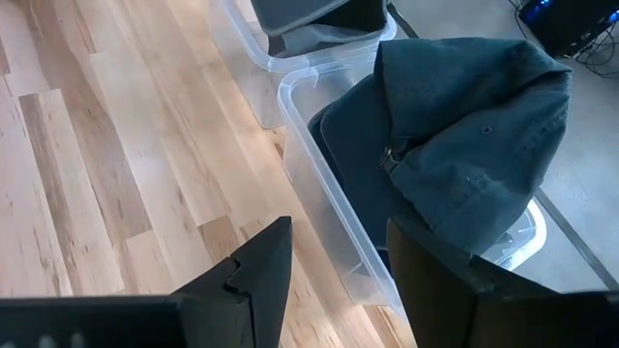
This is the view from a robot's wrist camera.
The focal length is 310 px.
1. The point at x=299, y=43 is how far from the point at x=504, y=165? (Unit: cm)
22.1
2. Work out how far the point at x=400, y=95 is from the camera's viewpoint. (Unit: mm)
270
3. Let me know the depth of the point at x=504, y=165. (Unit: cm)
24.7
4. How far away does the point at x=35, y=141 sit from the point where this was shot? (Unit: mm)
369
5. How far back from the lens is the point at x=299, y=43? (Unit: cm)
31.9
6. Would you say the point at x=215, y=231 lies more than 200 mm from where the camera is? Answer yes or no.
yes
